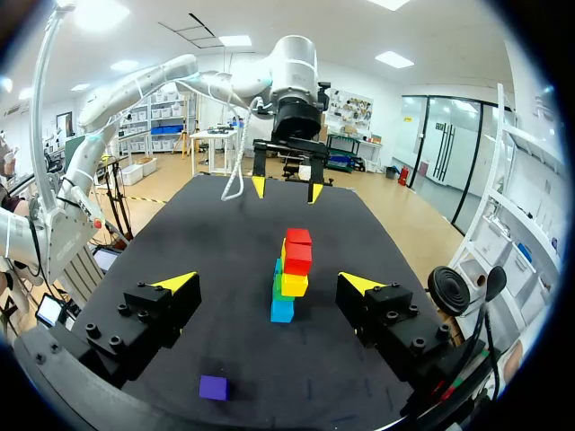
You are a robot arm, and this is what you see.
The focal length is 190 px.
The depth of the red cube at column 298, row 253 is 227 millimeters.
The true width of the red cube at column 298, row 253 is 31 millimeters.
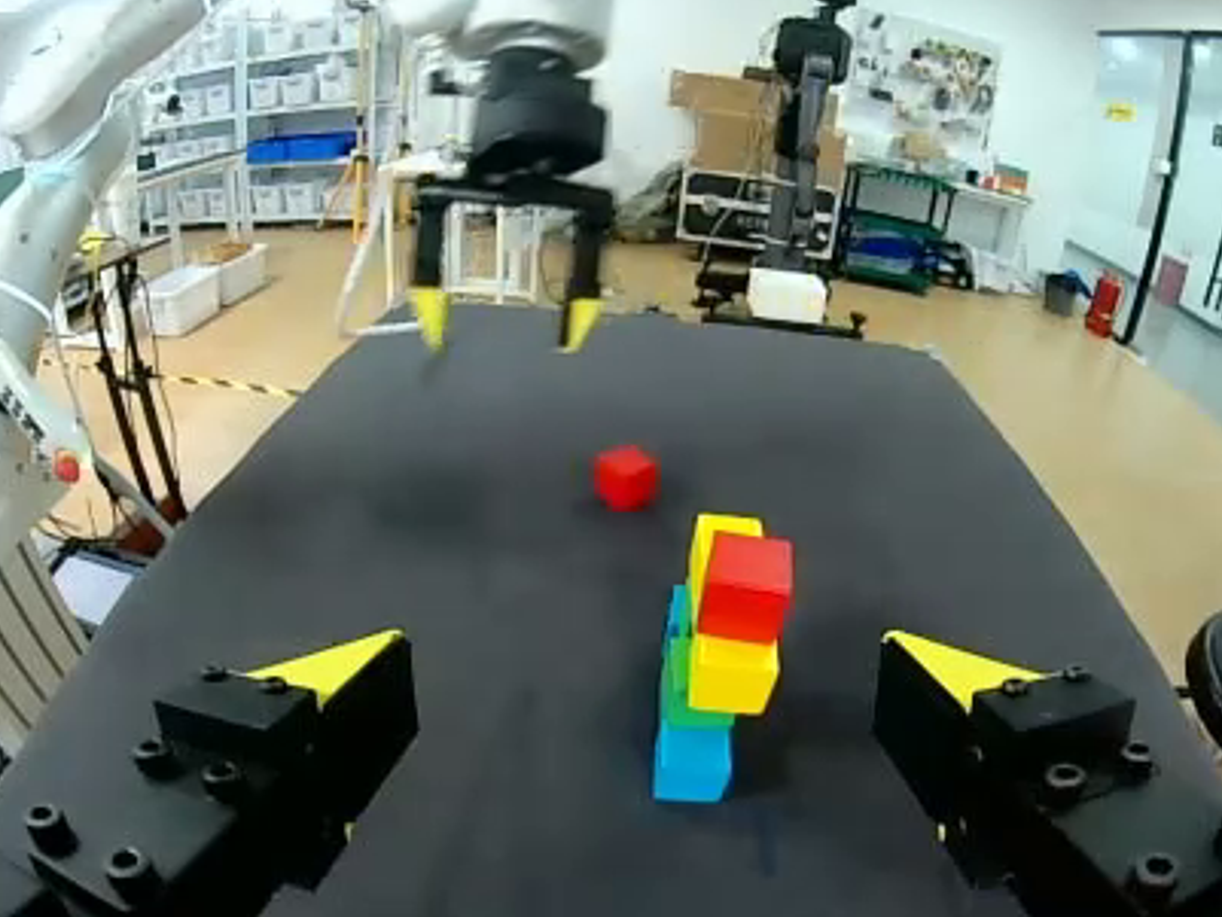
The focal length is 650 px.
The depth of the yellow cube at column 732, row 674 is 226 millimeters.
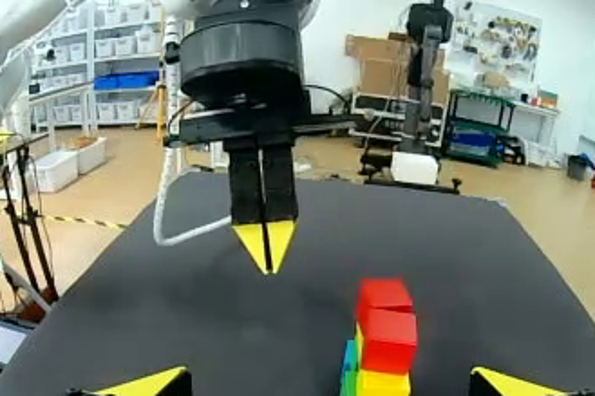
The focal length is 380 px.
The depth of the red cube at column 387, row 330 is 227 millimeters.
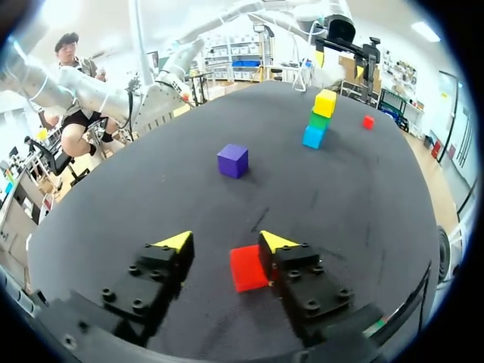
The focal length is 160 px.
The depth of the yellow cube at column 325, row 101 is 197 millimeters.
